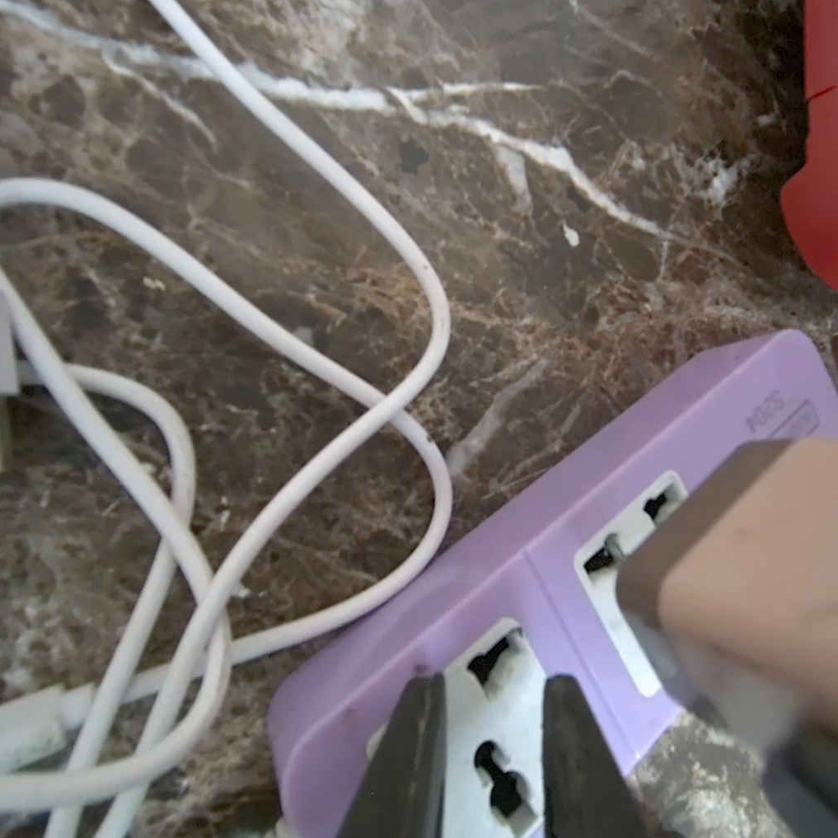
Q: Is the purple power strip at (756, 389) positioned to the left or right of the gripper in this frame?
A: Hmm, right.
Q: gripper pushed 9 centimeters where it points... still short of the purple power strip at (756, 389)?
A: No
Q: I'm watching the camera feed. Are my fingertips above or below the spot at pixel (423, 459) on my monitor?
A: The fingertips appear below the spot at pixel (423, 459) in the picture.
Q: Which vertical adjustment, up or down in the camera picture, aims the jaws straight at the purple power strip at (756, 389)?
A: Move the hand up.
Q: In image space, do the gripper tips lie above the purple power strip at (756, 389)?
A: No.
